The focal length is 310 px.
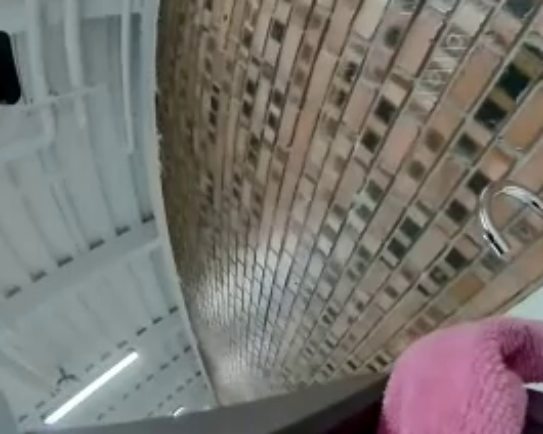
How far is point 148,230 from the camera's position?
2790mm

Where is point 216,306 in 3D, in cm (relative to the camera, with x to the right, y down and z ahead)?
(-40.1, 60.4, 226.4)

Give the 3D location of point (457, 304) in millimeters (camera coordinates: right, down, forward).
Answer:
(413, 210, 610)

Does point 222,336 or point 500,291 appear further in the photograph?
point 222,336

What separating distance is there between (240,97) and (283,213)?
380 mm

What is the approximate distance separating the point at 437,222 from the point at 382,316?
1.341 feet

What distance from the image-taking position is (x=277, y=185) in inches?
38.85

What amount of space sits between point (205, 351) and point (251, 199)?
3.222m

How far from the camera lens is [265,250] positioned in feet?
4.094

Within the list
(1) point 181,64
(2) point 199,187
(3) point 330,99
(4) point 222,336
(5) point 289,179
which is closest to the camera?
(3) point 330,99

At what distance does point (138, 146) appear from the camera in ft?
7.007

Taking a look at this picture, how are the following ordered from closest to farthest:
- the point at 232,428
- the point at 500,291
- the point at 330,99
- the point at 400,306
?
the point at 232,428, the point at 500,291, the point at 330,99, the point at 400,306

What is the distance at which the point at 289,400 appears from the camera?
8.2 centimetres

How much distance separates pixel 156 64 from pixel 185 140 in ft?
1.237

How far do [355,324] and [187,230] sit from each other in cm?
125.5

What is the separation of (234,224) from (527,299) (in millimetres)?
1128

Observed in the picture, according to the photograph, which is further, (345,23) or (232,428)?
(345,23)

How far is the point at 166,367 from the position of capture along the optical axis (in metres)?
4.533

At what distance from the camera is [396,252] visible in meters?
0.702

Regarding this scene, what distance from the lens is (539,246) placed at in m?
0.401

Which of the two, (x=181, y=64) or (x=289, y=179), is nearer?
(x=289, y=179)

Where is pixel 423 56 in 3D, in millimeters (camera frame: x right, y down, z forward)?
(239, -290, 463)

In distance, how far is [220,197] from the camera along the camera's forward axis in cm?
136.9
